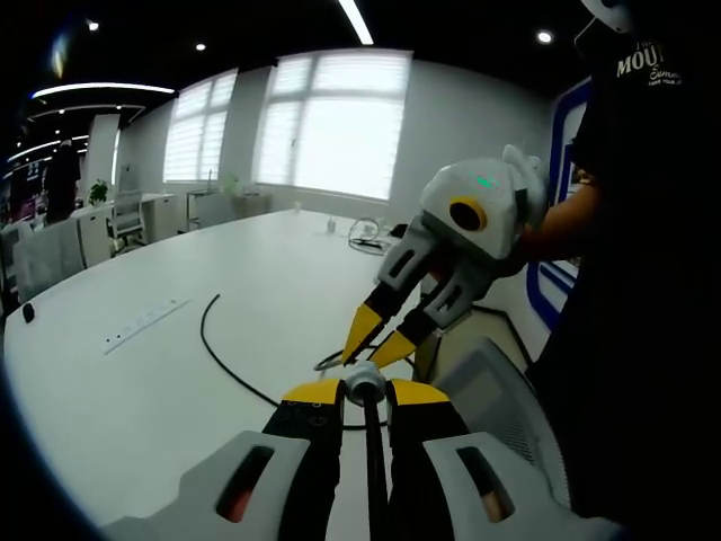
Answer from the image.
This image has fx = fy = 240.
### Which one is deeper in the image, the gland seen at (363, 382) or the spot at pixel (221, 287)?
spot at pixel (221, 287)

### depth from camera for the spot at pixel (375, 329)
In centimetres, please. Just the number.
18.2

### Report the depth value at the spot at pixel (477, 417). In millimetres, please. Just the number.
252

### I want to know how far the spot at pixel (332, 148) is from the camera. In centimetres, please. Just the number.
227.0

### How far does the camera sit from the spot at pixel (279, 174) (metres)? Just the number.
2.497

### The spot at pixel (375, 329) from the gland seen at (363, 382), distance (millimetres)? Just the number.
79

